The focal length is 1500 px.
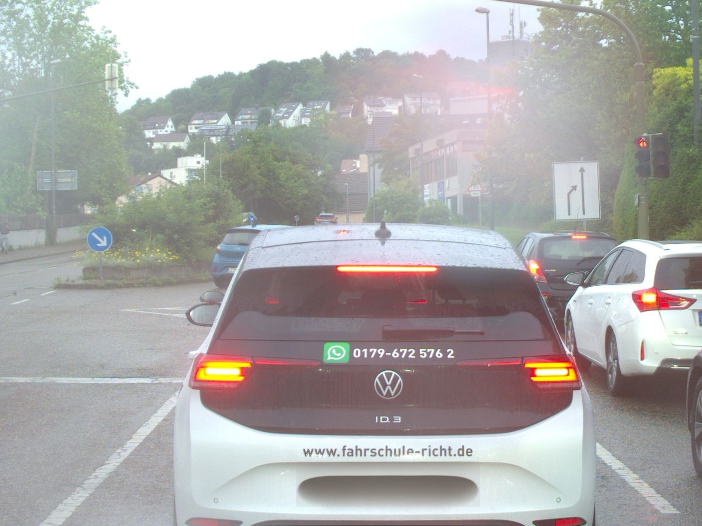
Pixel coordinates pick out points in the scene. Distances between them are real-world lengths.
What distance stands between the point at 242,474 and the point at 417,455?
676 mm

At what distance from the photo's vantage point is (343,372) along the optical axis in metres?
5.79

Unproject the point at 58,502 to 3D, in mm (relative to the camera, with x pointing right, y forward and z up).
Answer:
(-1638, 8441, -1331)

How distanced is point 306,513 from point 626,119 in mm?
43649

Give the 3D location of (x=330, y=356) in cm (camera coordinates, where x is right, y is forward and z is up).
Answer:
(-8, 579, -36)

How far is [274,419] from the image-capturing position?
5.88 metres

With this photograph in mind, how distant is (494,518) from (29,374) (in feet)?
34.8

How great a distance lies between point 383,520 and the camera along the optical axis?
571 cm

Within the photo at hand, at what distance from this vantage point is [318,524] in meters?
5.69

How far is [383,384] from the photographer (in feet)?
18.7

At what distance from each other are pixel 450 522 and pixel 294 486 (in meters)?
0.61

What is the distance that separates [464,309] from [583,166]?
3565 centimetres

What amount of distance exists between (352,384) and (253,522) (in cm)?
65

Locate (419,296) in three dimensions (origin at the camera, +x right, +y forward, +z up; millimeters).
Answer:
(265, 5810, -130)

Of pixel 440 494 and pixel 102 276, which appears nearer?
pixel 440 494

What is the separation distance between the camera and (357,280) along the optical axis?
5950mm

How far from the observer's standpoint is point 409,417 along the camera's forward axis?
19.0 ft

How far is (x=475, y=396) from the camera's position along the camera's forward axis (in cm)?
581

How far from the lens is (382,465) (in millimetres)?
5713
